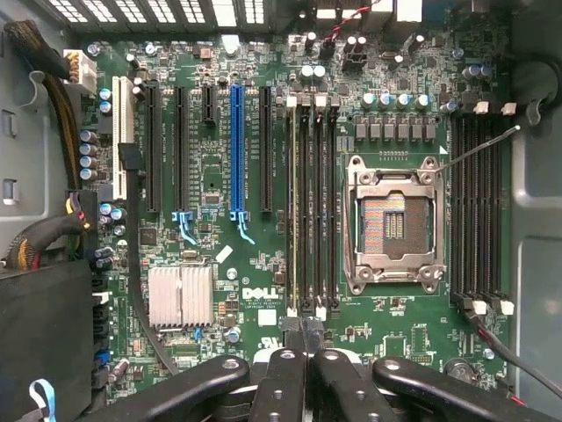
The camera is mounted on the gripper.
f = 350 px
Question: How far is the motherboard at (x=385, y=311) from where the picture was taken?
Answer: Around 262 mm.

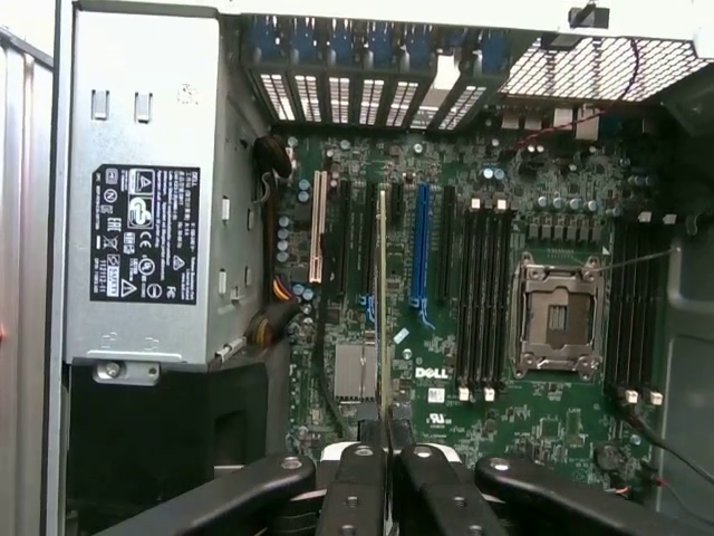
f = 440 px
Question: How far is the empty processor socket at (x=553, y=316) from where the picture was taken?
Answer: Around 358 mm.

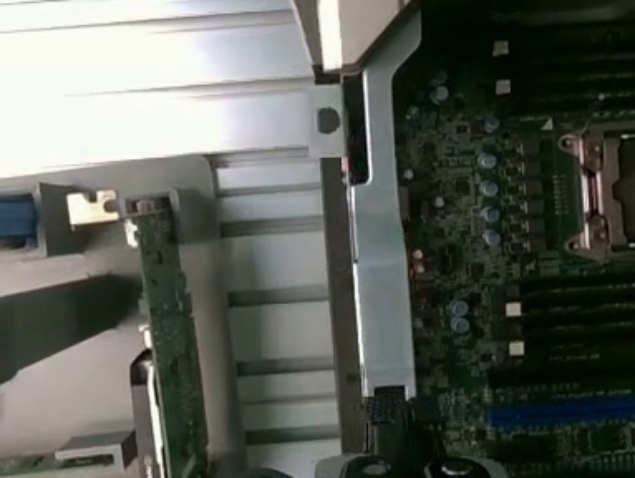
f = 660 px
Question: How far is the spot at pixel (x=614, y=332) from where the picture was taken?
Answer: Around 347 mm.

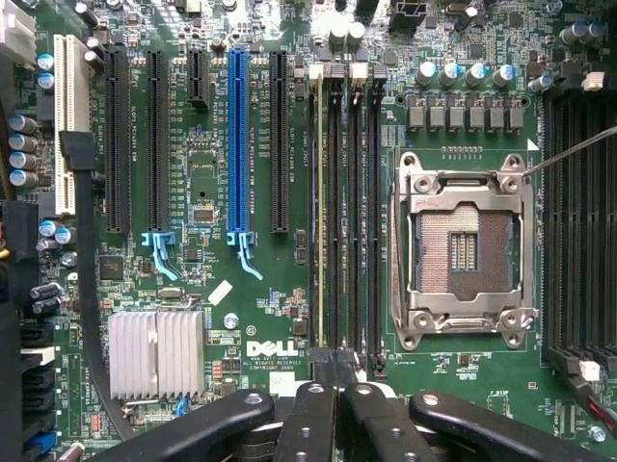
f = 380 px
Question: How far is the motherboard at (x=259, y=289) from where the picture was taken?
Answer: Around 198 mm.

